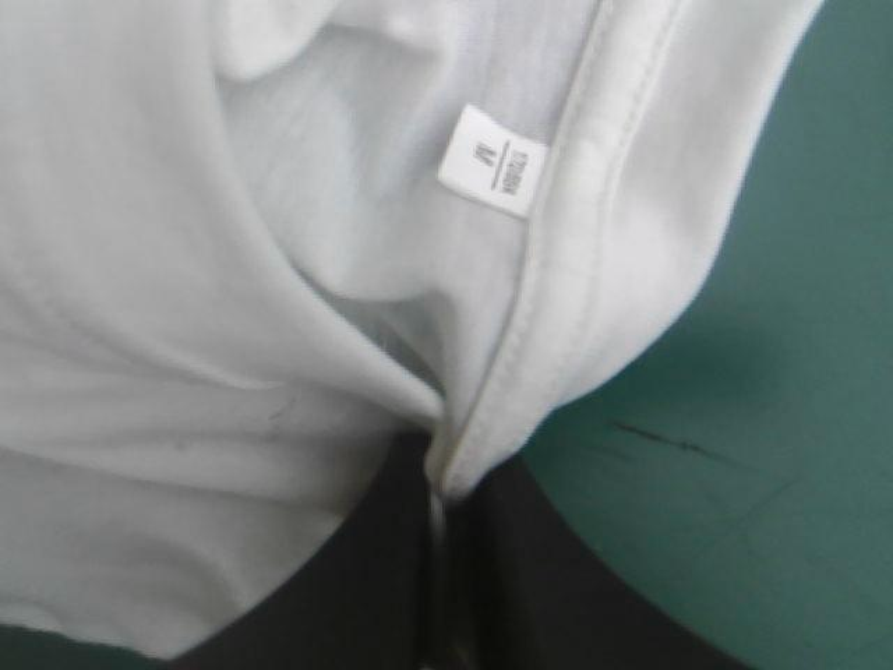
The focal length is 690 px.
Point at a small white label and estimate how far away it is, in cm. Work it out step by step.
Position in the image: (496, 170)
Opposite edges: (449, 143), (537, 179)
Apparent size = √((537 − 449)² + (179 − 143)²) = 95 px
Physical size ≈ 1.3 cm
Distance from the camera = focal length × physical size ÷ apparent size = 690 × 1.3 ÷ 95 = 9.4 cm
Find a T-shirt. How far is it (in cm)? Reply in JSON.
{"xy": [211, 279], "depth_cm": 9.0}
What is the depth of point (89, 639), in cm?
11.9
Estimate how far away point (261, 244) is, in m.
0.088
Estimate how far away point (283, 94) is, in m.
0.088
